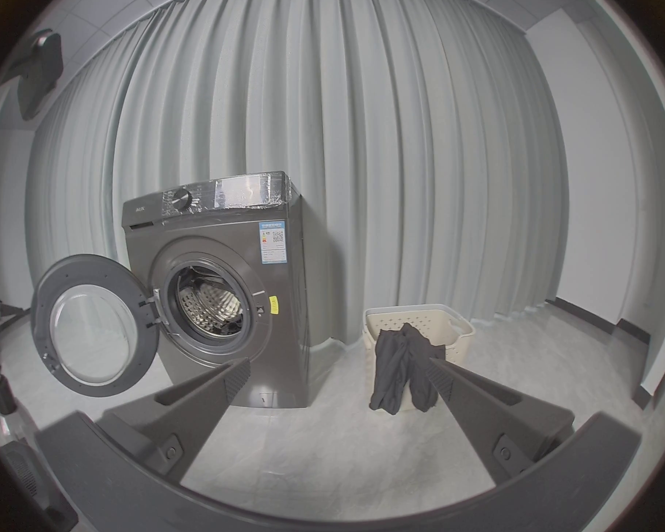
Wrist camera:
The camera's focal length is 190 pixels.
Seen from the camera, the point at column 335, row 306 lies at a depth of 106.7 centimeters.
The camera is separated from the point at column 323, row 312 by 105.4 centimeters.
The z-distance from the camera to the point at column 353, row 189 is 86.7 centimeters.
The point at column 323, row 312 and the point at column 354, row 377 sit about 38.9 centimeters from each other.
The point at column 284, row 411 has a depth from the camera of 63.8 centimeters.
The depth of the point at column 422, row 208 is 90.0 centimeters.
